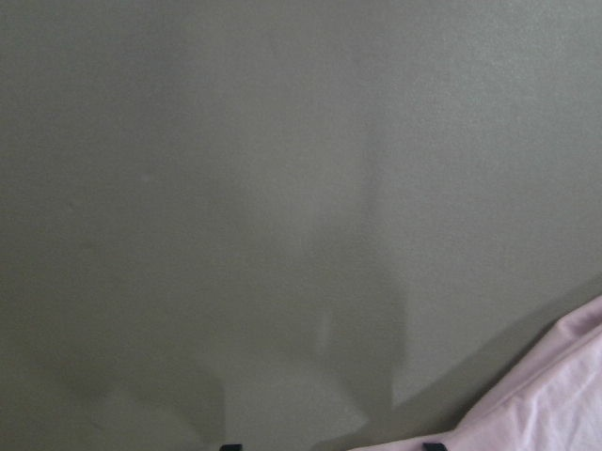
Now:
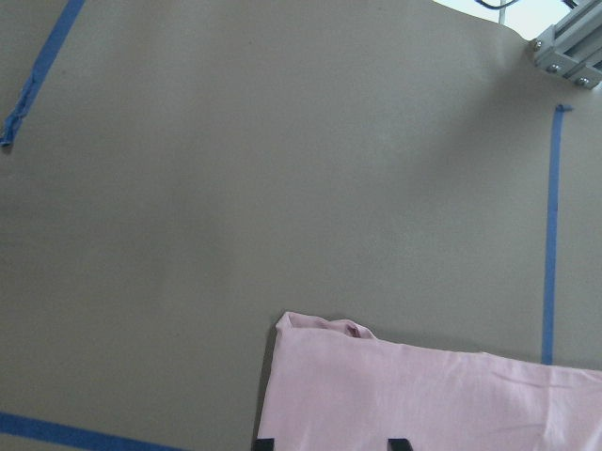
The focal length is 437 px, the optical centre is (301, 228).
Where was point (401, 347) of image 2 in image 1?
out of view
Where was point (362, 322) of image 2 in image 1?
out of view
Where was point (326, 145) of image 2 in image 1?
out of view
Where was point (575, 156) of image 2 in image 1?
out of view
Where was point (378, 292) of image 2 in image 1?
out of view
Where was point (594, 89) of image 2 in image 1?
out of view
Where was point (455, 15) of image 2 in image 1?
out of view
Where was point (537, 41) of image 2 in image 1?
out of view
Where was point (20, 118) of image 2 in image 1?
out of view
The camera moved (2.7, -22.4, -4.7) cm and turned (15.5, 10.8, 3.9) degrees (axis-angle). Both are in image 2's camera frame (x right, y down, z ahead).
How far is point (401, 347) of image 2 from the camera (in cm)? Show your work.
Match in image 1: out of view, so can't triangulate
Estimated depth ≈ 29.8 cm
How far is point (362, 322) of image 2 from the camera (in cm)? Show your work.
Match in image 1: out of view, so can't triangulate
Estimated depth ≈ 29.6 cm
